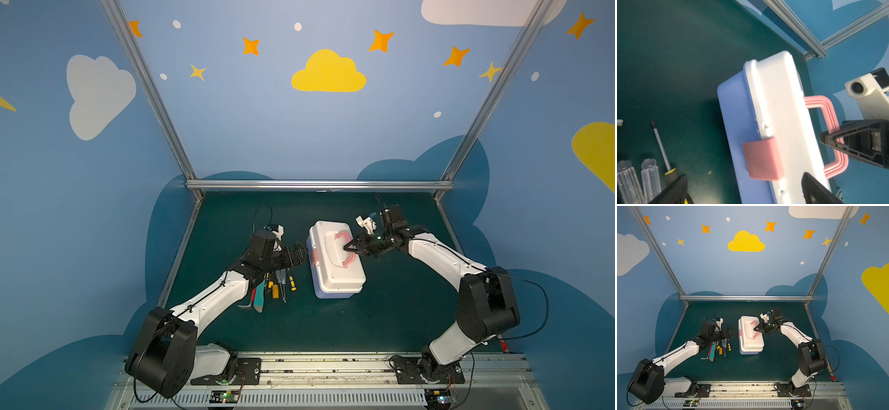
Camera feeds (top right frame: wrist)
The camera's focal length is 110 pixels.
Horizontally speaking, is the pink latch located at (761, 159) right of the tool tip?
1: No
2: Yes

2

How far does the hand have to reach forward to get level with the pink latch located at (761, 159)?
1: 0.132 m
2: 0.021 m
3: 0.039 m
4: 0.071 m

3

